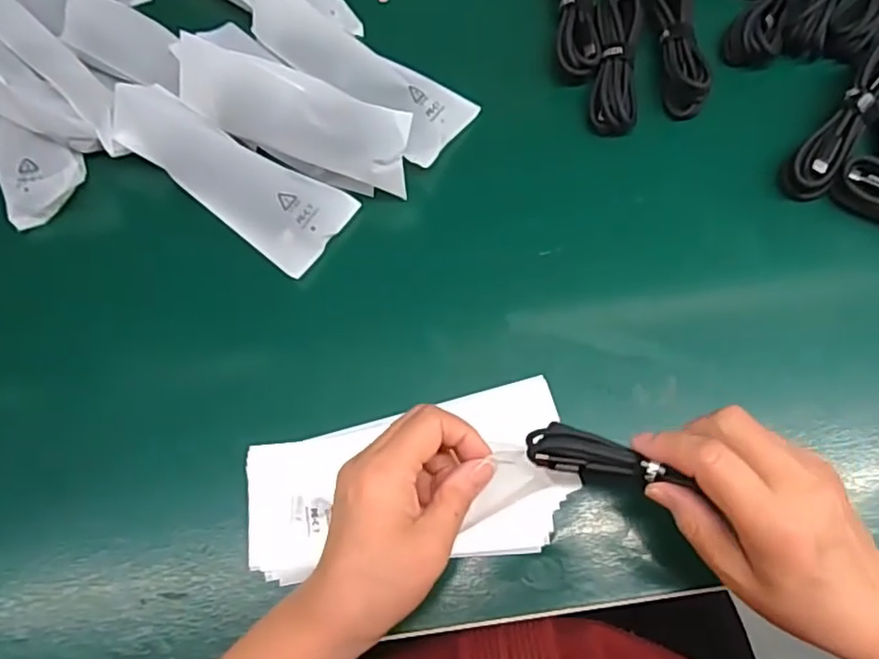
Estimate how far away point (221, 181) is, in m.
0.39
